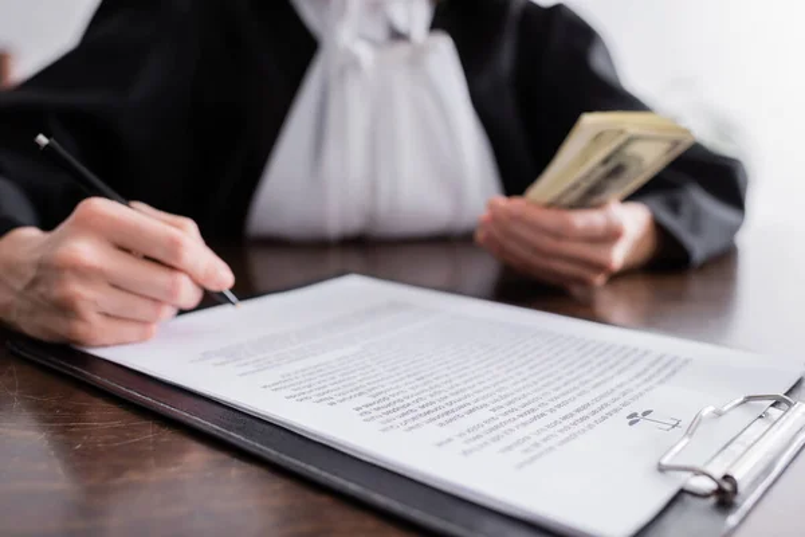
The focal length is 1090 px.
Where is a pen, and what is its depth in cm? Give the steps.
Location: (103, 191)
Opposite edges: (39, 134), (238, 304)
Apparent span = √((238 - 39)² + (304 - 134)²) = 262 px
True span ≈ 13.5 cm
Depth = focal length × true span / apparent span = 1090 × 13.5 / 262 = 56.2 cm
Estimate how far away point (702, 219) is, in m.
0.771
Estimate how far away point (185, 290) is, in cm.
53.7
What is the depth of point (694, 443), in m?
0.422
